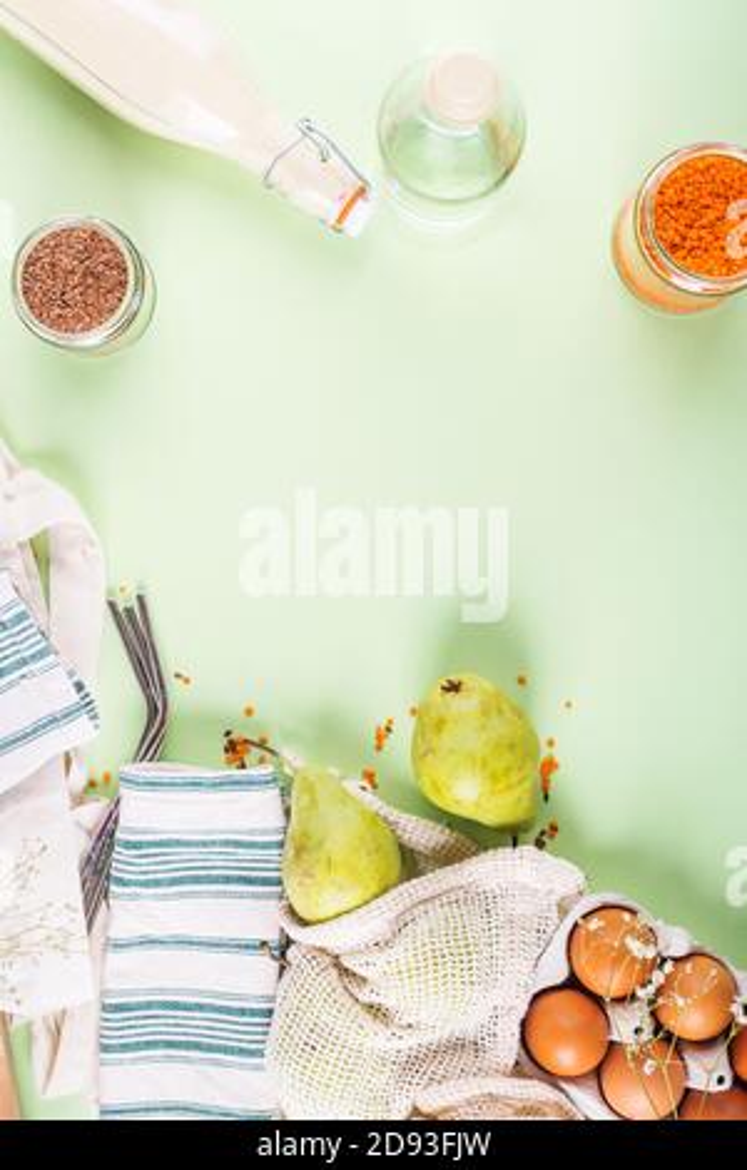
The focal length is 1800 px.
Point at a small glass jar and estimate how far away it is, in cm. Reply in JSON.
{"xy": [449, 140], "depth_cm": 112.3}
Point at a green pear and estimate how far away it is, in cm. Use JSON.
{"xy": [334, 850], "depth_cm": 109.2}
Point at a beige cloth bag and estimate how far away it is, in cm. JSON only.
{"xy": [422, 987], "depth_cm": 107.9}
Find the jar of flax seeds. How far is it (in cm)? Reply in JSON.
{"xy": [83, 287], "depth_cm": 114.6}
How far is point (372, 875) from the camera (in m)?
1.10
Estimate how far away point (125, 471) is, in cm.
120.4
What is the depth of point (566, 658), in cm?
119.2
